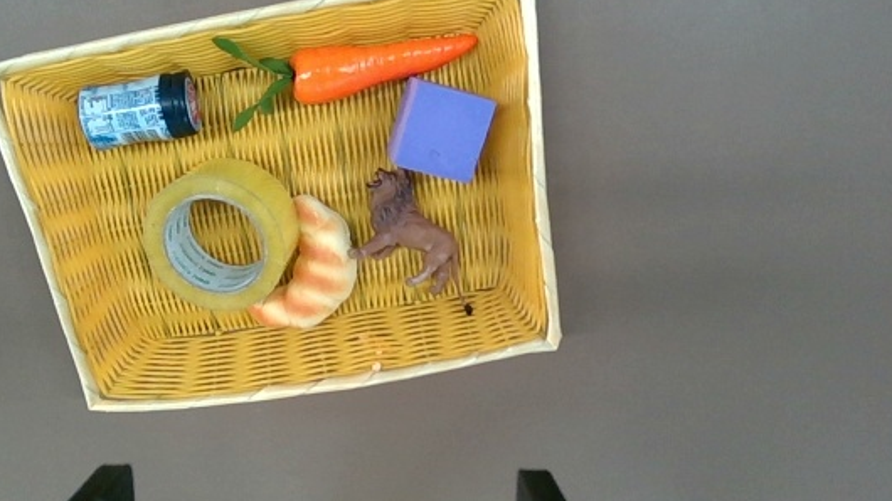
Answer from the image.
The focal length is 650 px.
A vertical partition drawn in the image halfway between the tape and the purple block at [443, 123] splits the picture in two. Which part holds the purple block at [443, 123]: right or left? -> right
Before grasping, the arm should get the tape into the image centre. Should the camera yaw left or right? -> left
